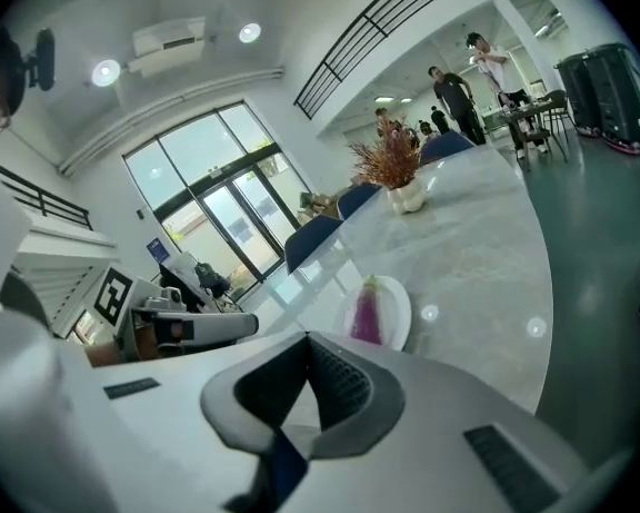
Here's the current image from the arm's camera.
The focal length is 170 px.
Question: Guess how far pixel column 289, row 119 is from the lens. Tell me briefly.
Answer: The estimated depth of pixel column 289, row 119 from the camera is 3907 mm.

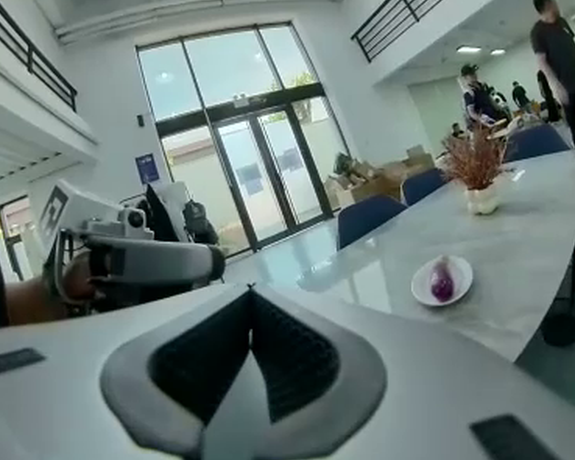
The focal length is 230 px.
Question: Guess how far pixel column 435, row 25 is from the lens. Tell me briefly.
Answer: The estimated depth of pixel column 435, row 25 from the camera is 2782 mm.

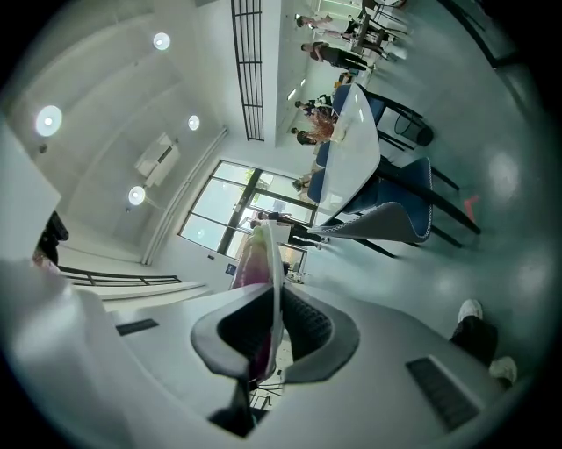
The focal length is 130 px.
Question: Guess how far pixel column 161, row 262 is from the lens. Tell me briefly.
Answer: The estimated depth of pixel column 161, row 262 from the camera is 3482 mm.

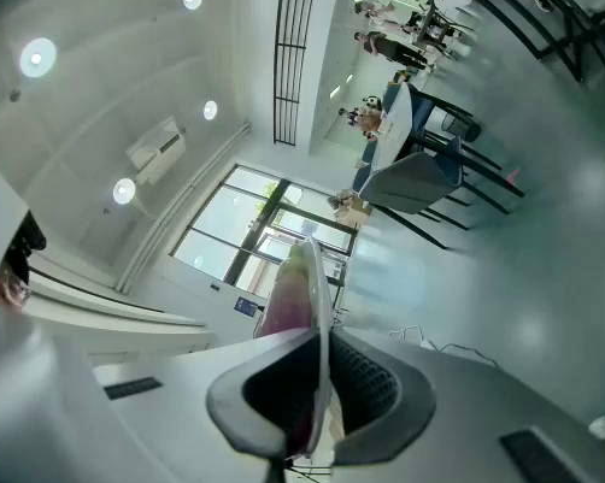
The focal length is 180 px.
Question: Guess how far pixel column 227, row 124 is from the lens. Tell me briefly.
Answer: The estimated depth of pixel column 227, row 124 from the camera is 5412 mm.

